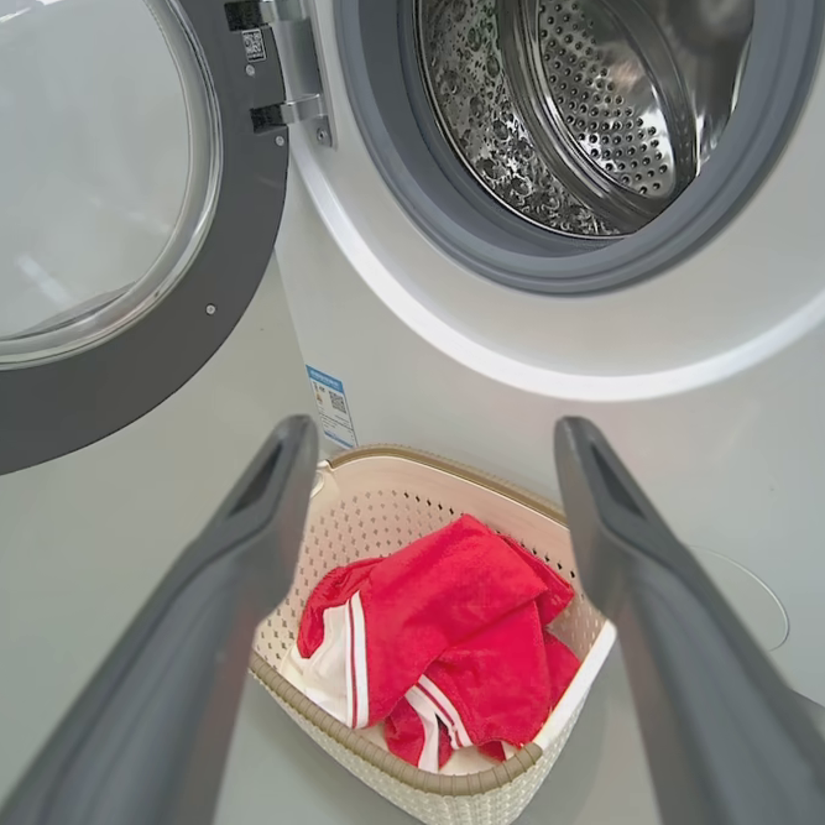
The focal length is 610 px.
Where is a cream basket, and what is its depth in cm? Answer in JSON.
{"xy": [392, 492], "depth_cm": 57.1}
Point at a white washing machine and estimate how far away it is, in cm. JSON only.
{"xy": [689, 179], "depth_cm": 35.9}
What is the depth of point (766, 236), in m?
0.332
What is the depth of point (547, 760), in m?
0.371
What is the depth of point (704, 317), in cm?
37.5
